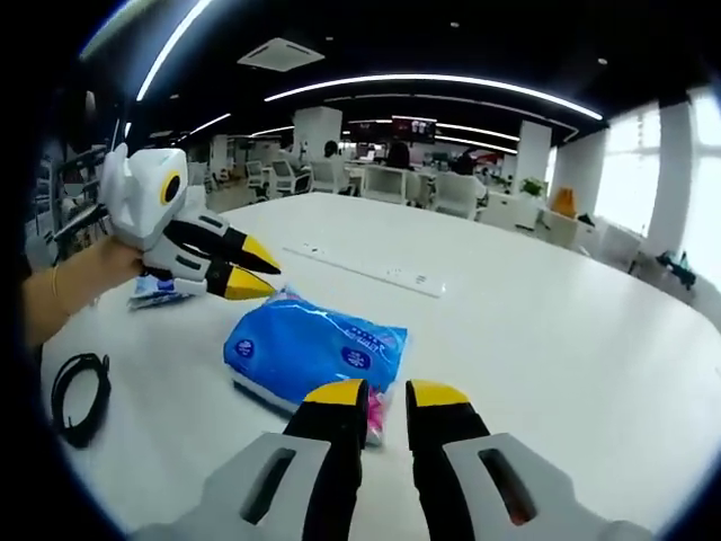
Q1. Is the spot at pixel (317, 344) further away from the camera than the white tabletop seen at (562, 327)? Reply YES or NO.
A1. NO.

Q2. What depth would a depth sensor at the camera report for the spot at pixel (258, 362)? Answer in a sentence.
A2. The spot at pixel (258, 362) appears at a camera distance of 14.7 cm.

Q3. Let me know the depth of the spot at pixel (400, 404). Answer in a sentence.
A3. The camera sees the spot at pixel (400, 404) at a depth of 17.2 cm.

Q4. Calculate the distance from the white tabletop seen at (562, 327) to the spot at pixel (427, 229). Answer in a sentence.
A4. Measured in 3D, the distance from the white tabletop seen at (562, 327) to the spot at pixel (427, 229) is 44.4 cm.

